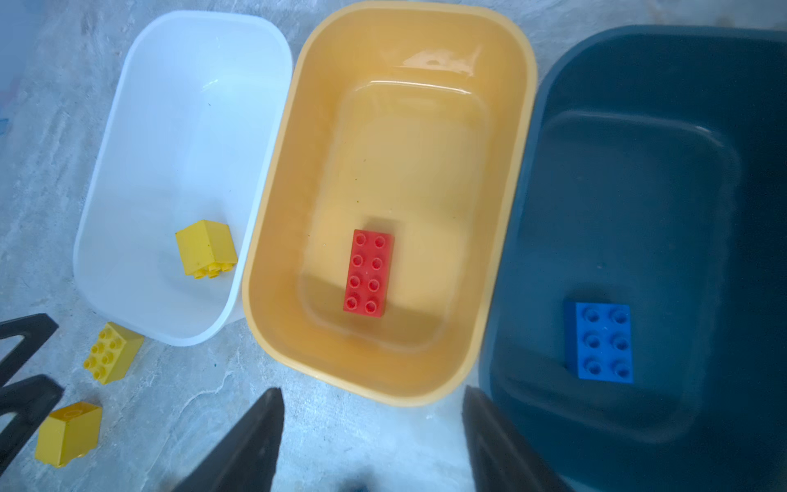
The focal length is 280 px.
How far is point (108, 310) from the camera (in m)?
0.220
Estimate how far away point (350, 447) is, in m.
0.236
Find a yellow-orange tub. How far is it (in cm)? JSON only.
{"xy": [397, 154], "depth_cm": 24.6}
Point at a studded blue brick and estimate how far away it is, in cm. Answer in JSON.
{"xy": [597, 323], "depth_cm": 18.7}
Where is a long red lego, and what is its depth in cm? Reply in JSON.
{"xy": [365, 291], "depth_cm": 22.2}
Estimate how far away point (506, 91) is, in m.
0.198
